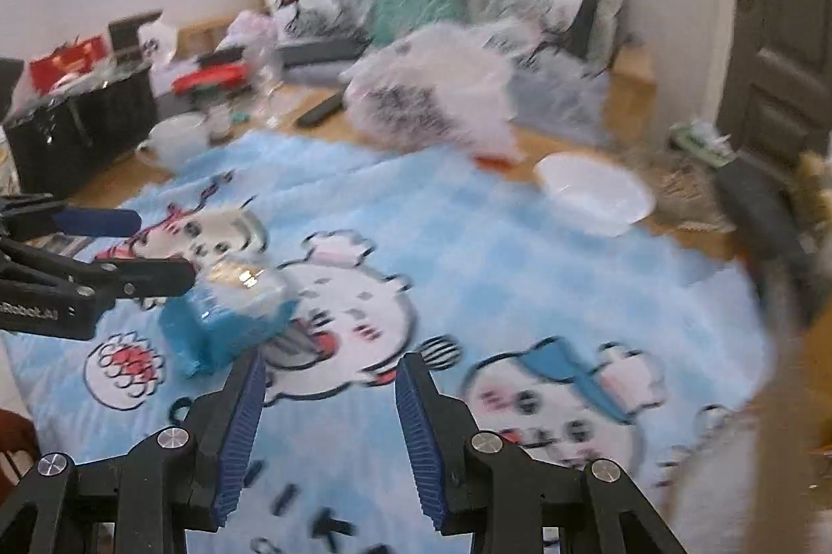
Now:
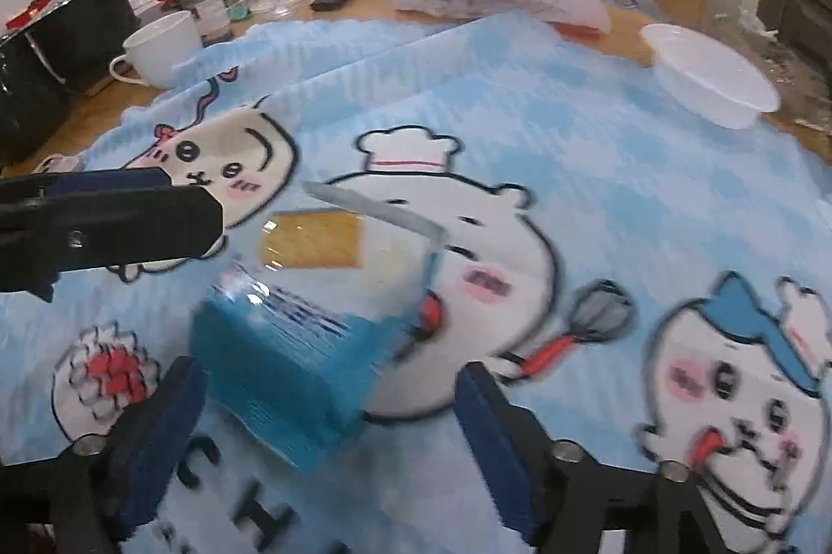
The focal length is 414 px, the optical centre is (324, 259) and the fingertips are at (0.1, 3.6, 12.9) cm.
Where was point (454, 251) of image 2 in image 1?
[350, 313]
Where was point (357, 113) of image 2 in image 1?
[311, 218]
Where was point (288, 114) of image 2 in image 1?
[264, 214]
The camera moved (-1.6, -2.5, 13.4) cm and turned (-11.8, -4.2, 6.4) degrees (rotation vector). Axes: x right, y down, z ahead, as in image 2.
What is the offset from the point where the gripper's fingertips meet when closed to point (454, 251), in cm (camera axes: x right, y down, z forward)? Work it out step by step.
Match in image 1: (350, 313)
Lens distortion: small
With the camera's turn undone = (350, 313) rotated by (11.8, 4.2, -6.4) degrees = (382, 223)
Parallax in x = 382 − 454 = -72 px
Pixels from centre = 382 − 324 = 58 px
Depth = (focal length × move right − pixels from centre × move ahead) ÷ parallax = (414 × (-1.6) − 58 × 13.4) ÷ (-72) = (-662.4 − 777.2) ÷ (-72) = -1439.6 ÷ (-72) = 20.0 cm
Right of the camera ≈ 6.5 cm
Down from the camera ≈ -0.4 cm
From the fingertips = (right, down, depth) − fingertips = (6.5, -0.4, 20.0) − (0.1, 3.6, 12.9) = (6.4, -4.0, 7.1) cm
Between the fingers? no
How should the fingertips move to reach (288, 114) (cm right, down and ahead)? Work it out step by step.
Match in image 1: (264, 214)
Lens distortion: too large to triangulate
Estimated depth ≈ 28.0 cm
Right of the camera ≈ -2.5 cm
Down from the camera ≈ -10.3 cm
From the fingertips = (right, down, depth) − fingertips = (-2.5, -10.3, 28.0) − (0.1, 3.6, 12.9) = (-2.6, -13.9, 15.1) cm
Between the fingers? no
